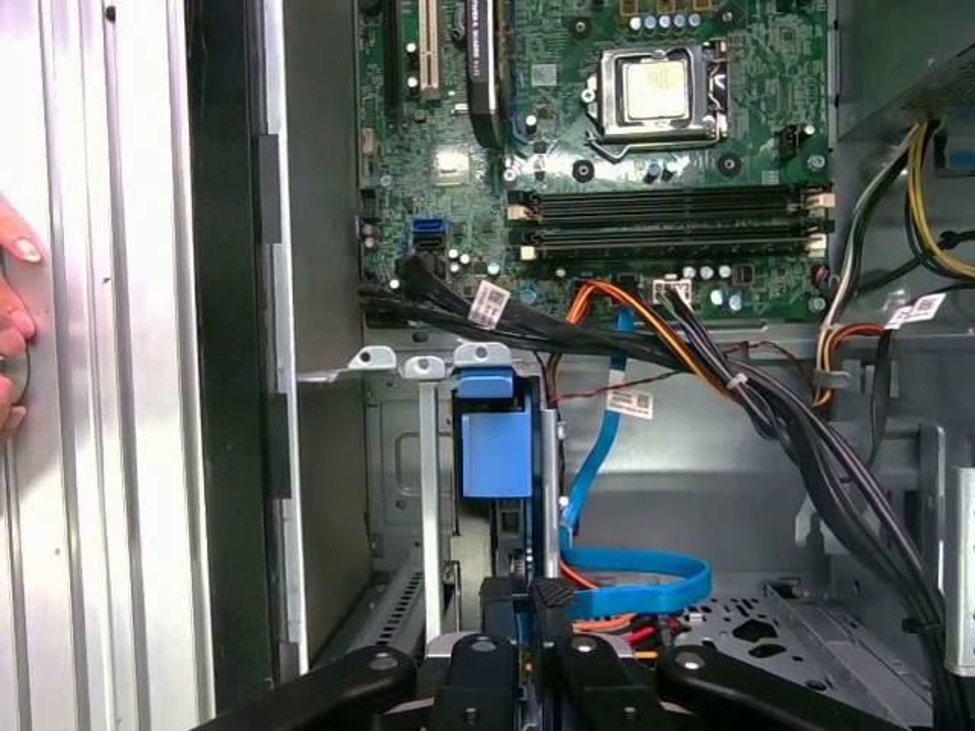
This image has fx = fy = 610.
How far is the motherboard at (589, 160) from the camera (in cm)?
32.0
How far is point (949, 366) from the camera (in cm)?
22.2
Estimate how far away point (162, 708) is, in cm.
37.2
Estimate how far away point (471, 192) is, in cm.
32.4
